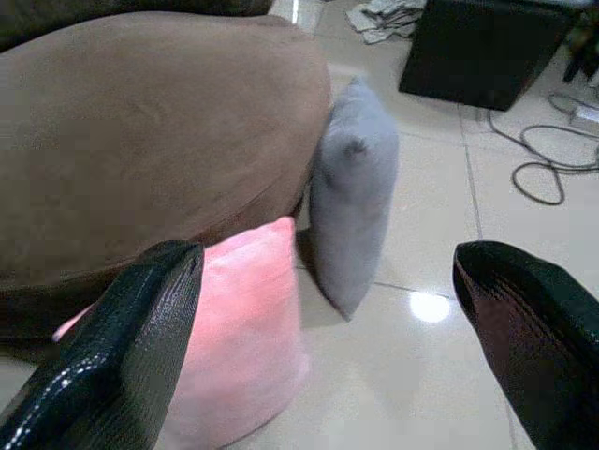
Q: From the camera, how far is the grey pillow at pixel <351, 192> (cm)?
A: approximately 59.0 cm
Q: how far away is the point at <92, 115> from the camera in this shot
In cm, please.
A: approximately 49.5 cm
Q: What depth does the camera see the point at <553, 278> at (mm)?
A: approximately 72 mm
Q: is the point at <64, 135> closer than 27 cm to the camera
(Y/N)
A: N
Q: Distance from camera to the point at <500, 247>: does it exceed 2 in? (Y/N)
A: Y
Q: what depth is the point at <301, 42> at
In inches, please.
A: approximately 28.3 in
